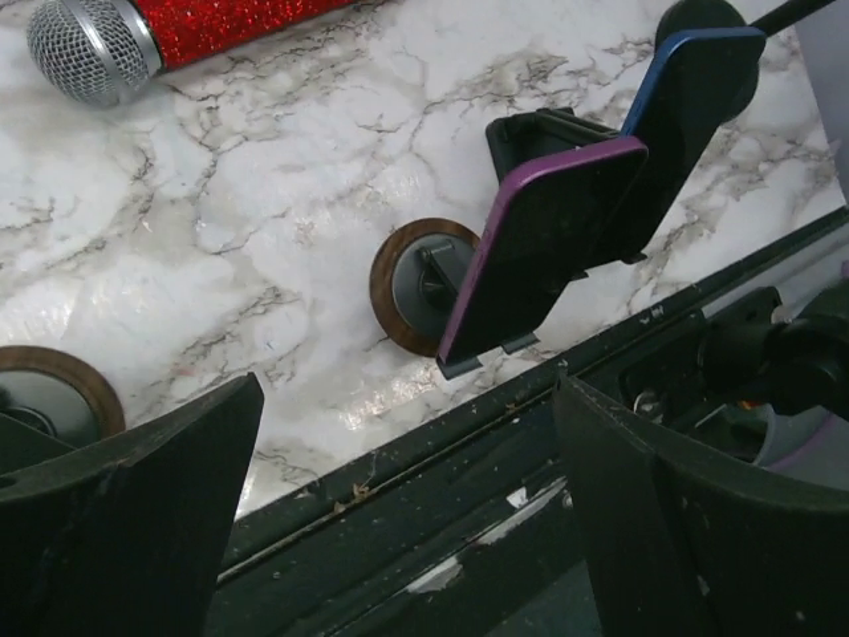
Suppose the blue-edged phone at (699, 69) and the red microphone at (98, 49) swapped positions. From the camera's view, which side of the blue-edged phone at (699, 69) would the red microphone at (98, 49) sit on, right or left?
=> right
In the image, which direction should the red microphone at (98, 49) be nudged to increase its distance from the blue-edged phone at (699, 69), left or right?
=> left
